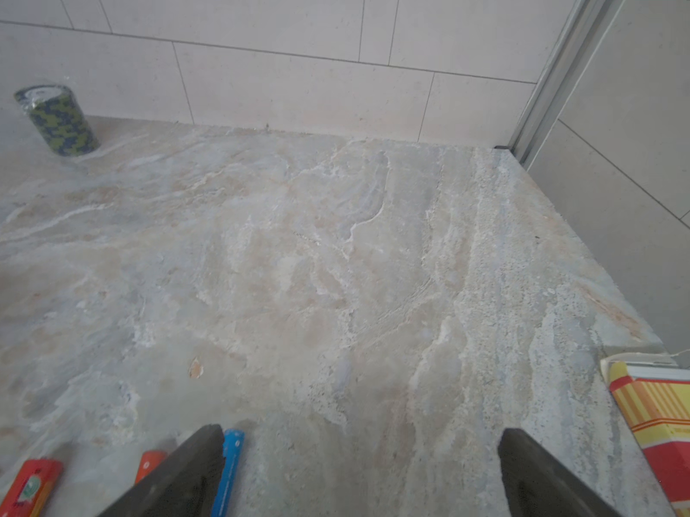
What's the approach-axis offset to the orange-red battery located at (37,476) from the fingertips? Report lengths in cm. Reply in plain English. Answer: Ignoring sideways offset, the orange-red battery located at (37,476) is ahead of the fingertips along the gripper's pointing direction by 1.4 centimeters.
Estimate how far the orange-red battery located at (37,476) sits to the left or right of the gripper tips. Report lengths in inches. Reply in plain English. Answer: Taken left-right from the claw, the orange-red battery located at (37,476) is located 5.7 inches to the left.
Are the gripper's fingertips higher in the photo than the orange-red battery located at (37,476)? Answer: Yes.
